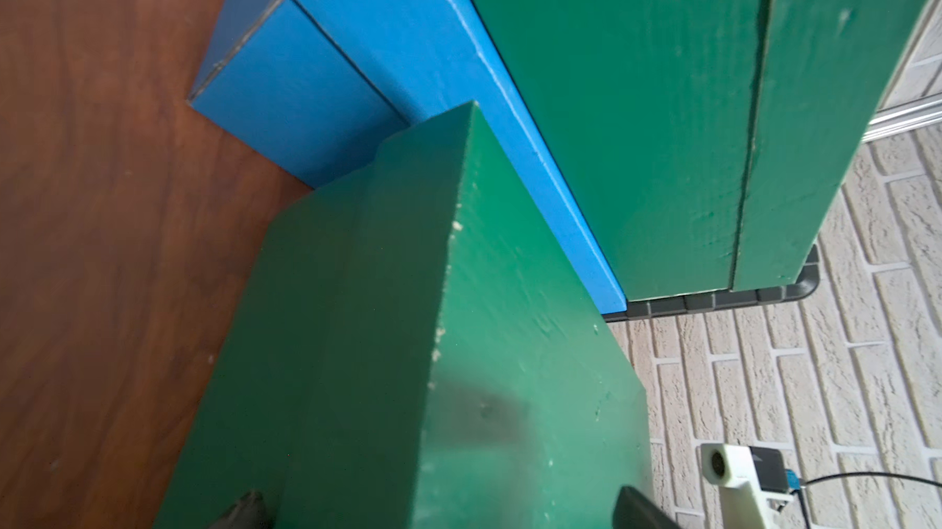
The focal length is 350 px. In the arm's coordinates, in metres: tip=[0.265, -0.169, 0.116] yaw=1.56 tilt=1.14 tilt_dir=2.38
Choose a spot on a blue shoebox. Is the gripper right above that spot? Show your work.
Blue shoebox: at (330, 76)
Where the gripper would land: (445, 496)
Offset right in the image ≈ -0.024 m
Offset up in the image ≈ 0.130 m
Image right, in the arm's axes = (cos(yaw), sin(yaw)) = (cos(1.56), sin(1.56)) = (0.011, 1.000)
Image up, in the arm's axes = (-sin(yaw), cos(yaw)) = (-1.000, 0.011)
Move = offset right × image right + offset up × image up = -0.024 × (0.011, 1.000) + 0.130 × (-1.000, 0.011) = (-0.130, -0.023) m
Goal = tip + move = (0.265, -0.169) + (-0.130, -0.023) = (0.135, -0.192) m
Length of the move = √((-0.130)² + (-0.023)²) = 0.132 m
Lined up (within 0.02 m)? 0.132 ≥ 0.02, so no
